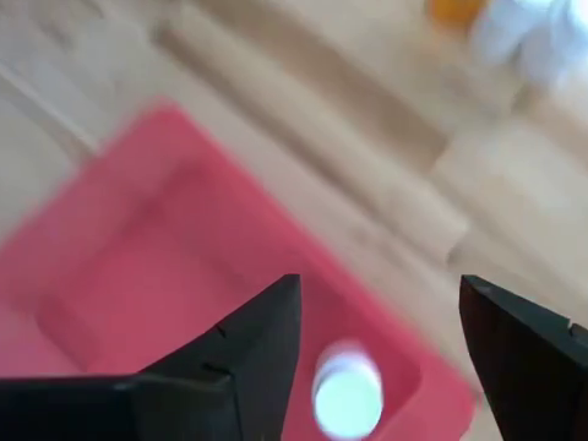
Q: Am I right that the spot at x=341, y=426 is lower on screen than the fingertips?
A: yes
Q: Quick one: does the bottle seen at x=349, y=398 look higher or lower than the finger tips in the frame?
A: lower
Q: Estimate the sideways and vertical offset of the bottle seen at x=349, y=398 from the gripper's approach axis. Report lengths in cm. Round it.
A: left 1 centimetre and down 11 centimetres
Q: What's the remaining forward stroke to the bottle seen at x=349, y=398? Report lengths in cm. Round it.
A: 7 centimetres
